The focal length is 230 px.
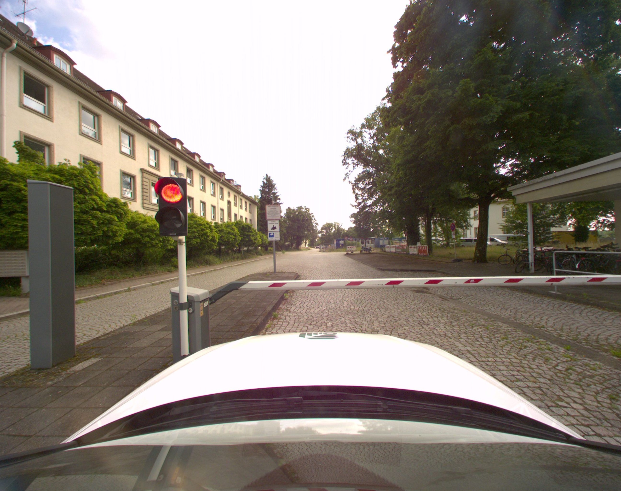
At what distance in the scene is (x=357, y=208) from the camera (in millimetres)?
42568

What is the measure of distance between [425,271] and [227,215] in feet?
110

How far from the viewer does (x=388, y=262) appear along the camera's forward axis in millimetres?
19964

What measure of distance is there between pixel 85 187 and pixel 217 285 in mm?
6636

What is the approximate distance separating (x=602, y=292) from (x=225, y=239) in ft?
82.7

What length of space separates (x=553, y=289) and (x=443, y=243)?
3874 cm

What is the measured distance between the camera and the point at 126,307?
21.8ft

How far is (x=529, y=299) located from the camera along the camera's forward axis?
6267 mm

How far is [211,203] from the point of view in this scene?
33153mm

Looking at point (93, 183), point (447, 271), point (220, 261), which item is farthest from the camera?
point (220, 261)

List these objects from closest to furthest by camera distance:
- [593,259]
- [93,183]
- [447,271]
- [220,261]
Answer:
[593,259], [93,183], [447,271], [220,261]

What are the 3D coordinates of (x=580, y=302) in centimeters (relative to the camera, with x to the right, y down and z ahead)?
(649, 140, 567)

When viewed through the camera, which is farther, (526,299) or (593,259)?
(593,259)

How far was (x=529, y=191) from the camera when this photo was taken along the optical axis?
9.71m

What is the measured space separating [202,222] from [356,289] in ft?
51.0

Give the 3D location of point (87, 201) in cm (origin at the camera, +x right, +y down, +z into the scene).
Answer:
(-922, -171, 943)

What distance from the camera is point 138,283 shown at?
11.5 meters

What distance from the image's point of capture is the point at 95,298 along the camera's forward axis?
28.8 ft

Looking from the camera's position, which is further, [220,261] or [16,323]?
[220,261]

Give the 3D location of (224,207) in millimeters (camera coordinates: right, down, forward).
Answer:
(-14620, -5820, 37581)

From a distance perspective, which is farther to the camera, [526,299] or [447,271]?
[447,271]

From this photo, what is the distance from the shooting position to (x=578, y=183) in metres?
7.84

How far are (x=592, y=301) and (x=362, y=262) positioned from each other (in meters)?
16.9
